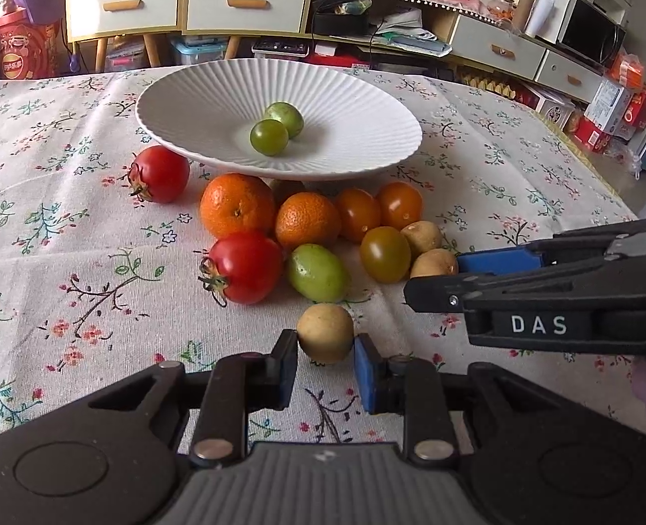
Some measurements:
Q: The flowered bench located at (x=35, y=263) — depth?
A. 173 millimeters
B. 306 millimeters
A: A
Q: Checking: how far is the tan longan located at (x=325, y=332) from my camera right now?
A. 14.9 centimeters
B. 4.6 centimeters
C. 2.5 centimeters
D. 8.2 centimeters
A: A
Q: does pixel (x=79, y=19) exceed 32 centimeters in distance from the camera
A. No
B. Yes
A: B
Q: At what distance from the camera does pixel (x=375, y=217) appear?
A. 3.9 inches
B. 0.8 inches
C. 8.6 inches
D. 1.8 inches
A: C
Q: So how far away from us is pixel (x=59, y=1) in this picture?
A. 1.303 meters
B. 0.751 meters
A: B
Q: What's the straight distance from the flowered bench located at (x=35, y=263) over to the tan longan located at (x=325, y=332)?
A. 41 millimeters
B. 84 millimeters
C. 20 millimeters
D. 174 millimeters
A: D
